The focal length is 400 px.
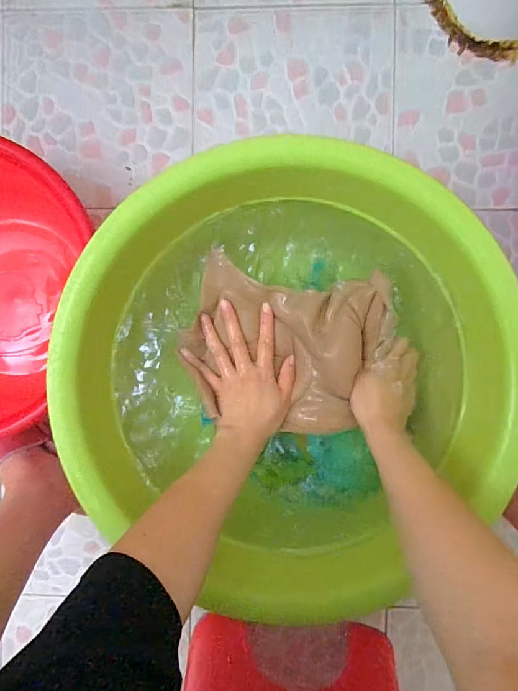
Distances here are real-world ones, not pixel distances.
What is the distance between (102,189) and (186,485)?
475mm

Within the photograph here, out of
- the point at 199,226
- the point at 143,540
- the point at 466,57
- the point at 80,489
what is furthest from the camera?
the point at 466,57

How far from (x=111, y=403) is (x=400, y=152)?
0.53 m

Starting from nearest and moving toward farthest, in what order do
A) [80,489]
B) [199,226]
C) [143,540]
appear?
[143,540] → [80,489] → [199,226]

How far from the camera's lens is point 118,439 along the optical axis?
1.522 ft

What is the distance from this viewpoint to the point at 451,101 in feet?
1.92

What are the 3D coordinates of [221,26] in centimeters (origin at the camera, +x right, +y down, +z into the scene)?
(-5.5, -46.7, 59.2)

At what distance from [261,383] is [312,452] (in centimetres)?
10.2

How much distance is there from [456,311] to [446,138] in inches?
11.78

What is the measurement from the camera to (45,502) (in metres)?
0.48

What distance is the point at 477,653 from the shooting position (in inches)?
10.85

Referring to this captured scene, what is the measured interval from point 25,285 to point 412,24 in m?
0.73

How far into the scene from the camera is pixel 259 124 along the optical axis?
0.60 meters

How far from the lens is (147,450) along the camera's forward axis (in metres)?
0.48

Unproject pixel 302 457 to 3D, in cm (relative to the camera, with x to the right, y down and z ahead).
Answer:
(5.1, 13.3, 47.9)

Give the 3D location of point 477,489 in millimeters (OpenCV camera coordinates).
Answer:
(231, 153, 427)

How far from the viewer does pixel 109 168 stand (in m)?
0.61

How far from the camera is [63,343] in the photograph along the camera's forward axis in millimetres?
426

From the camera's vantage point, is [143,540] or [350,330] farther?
[350,330]

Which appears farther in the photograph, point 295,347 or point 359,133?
point 359,133

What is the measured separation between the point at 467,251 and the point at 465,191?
0.776ft

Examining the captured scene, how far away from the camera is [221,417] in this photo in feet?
1.56

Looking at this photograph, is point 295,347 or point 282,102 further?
point 282,102
